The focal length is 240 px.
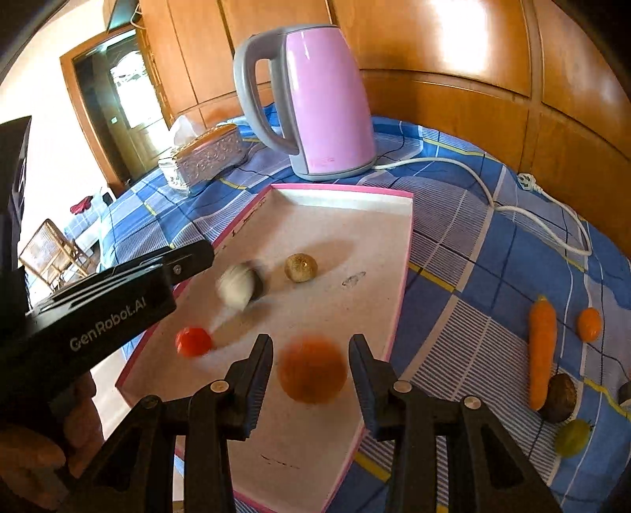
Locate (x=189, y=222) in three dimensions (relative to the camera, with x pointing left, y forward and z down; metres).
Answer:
(0.182, 0.330, -0.080)

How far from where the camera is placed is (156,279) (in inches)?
2.89

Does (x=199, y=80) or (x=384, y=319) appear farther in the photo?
(x=199, y=80)

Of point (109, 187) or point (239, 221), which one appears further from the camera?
point (109, 187)

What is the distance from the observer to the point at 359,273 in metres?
0.21

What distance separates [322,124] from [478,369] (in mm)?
322

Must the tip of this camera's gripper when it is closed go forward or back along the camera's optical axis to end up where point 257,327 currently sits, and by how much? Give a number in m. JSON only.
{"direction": "forward", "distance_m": 0.066}

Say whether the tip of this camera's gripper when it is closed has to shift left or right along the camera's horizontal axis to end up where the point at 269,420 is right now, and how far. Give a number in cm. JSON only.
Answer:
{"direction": "left", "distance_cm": 2.9}

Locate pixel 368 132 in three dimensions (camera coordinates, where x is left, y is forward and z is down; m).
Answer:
(-0.086, 0.304, -0.209)

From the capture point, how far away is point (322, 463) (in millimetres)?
117

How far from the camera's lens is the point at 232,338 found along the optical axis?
19.2 centimetres

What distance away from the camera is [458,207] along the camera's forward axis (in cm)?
24.2

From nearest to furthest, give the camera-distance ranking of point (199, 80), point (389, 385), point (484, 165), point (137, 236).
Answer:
point (389, 385)
point (484, 165)
point (137, 236)
point (199, 80)

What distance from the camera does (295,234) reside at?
265 mm

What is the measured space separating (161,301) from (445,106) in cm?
48.5

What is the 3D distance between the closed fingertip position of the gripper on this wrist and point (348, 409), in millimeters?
56

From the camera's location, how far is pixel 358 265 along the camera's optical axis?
0.718 ft

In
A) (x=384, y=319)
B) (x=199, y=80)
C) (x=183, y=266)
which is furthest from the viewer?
(x=199, y=80)

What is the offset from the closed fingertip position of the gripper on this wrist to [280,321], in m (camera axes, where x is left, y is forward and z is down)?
(0.025, 0.065, 0.001)

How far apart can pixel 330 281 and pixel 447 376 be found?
0.13 meters

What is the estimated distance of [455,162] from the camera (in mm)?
316

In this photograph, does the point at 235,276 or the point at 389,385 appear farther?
the point at 235,276

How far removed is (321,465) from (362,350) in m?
0.09

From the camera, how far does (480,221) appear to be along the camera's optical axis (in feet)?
0.73

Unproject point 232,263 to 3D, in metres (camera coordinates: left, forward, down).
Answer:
(0.082, 0.249, -0.013)

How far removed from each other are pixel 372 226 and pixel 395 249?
0.04 metres

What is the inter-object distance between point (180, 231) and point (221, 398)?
31.9 centimetres
